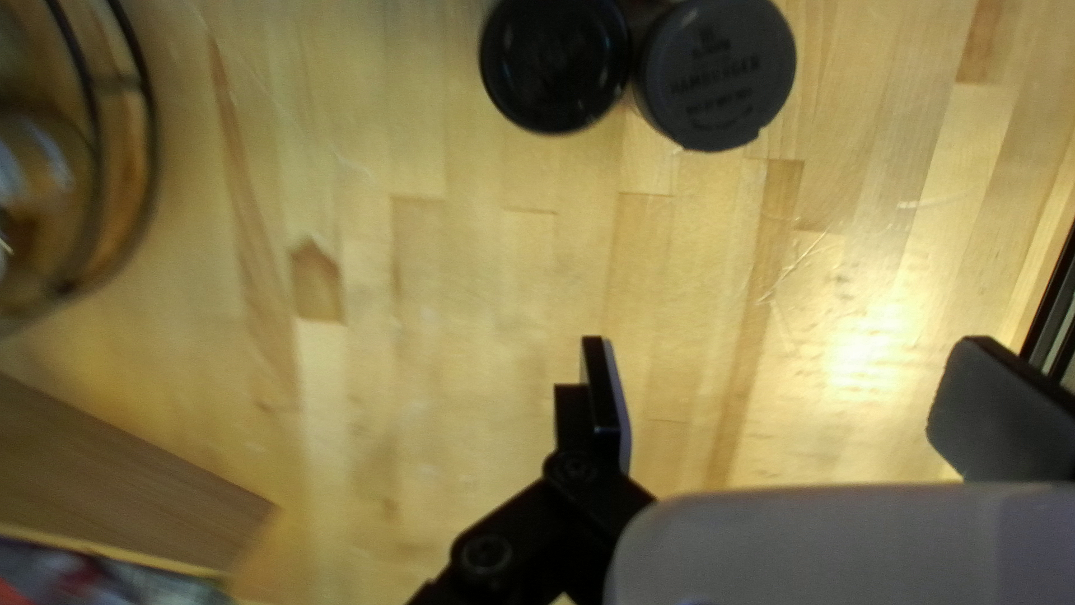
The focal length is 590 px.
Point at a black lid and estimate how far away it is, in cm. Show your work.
Location: (554, 41)
Opposite edges: (480, 66), (629, 66)
Apparent size = 629 - 480 = 149 px
Physical size: about 4.3 cm
Distance from the camera = focal length * physical size / apparent size = 590 * 4.3 / 149 = 17.0 cm
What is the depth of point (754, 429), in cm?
33.0
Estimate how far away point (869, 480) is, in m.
0.35
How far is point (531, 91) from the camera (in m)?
0.17
